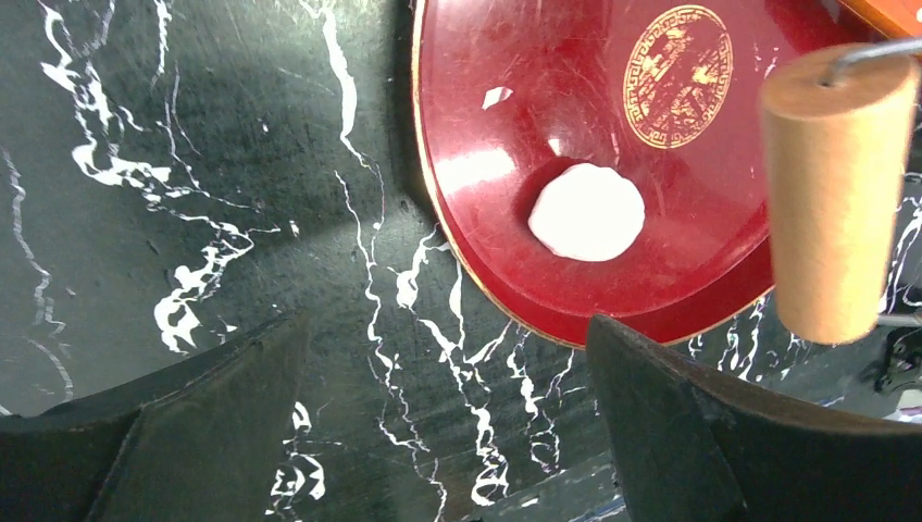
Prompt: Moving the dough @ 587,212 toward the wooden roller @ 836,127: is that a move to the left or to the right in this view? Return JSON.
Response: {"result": "right"}

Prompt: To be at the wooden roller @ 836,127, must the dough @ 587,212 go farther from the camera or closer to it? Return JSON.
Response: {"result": "closer"}

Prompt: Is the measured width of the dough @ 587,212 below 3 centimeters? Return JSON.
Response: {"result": false}

